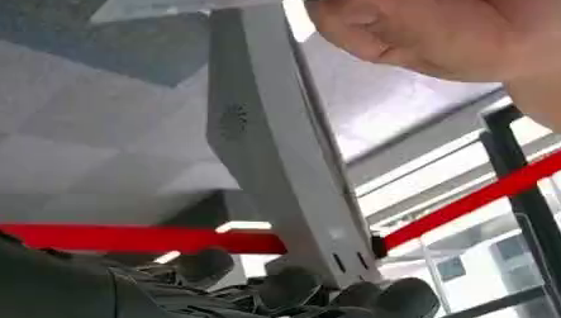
Estimate how far pixel x=257, y=43 lies from pixel x=217, y=216 in the physical scene. [m] -> 2.10
pixel x=228, y=84 vs pixel x=217, y=216, which is further away -> pixel x=217, y=216
In the actual world, pixel x=150, y=153 is how far from pixel x=67, y=19? [m] -> 1.08
camera to pixel x=179, y=65 distance pls
[m] -> 1.99
Distance from pixel x=179, y=65 to pixel x=228, y=84? [m] -> 0.66
